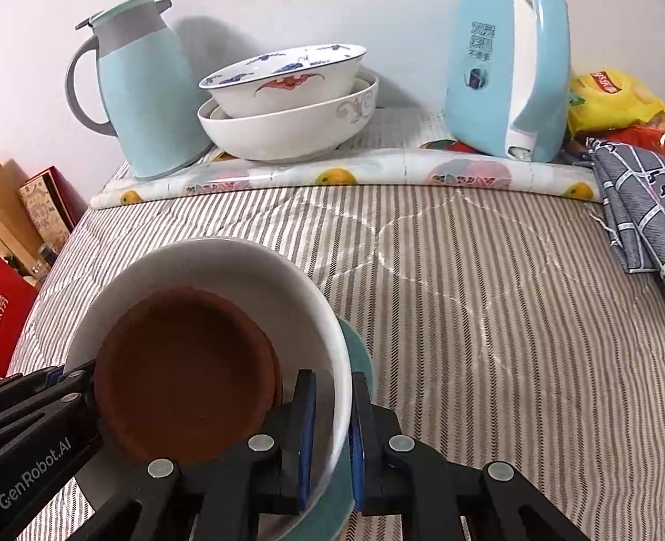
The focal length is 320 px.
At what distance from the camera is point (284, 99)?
254 mm

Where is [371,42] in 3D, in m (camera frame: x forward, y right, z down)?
(0.344, 0.050, -0.297)

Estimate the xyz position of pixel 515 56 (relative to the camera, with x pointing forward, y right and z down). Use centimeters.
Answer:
(21.0, 16.4, -19.8)

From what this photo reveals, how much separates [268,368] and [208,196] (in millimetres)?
263

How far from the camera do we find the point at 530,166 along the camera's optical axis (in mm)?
251

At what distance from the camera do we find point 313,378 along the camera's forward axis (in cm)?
10.6

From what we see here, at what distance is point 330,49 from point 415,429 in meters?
0.40

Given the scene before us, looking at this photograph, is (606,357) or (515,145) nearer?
(606,357)

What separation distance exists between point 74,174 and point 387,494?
2.554 ft

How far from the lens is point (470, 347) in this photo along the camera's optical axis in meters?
0.19

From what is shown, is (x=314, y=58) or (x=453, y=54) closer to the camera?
(x=453, y=54)

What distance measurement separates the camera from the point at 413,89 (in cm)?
38.7

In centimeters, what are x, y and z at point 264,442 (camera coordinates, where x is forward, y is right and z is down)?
(7.3, -1.8, 4.4)

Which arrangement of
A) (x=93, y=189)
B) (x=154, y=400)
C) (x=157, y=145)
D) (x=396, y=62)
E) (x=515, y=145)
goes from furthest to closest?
(x=93, y=189), (x=396, y=62), (x=157, y=145), (x=515, y=145), (x=154, y=400)

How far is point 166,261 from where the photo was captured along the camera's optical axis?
12.6 cm

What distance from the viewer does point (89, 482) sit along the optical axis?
0.08 meters

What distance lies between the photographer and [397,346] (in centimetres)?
19.6

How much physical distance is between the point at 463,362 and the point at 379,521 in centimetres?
10.7

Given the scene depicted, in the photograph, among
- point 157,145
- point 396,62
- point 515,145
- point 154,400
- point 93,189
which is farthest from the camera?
point 93,189

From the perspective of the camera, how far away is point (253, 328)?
4.55 inches

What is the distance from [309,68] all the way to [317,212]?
12.8cm

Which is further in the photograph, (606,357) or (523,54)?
(523,54)

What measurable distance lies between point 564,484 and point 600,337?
11.0 centimetres
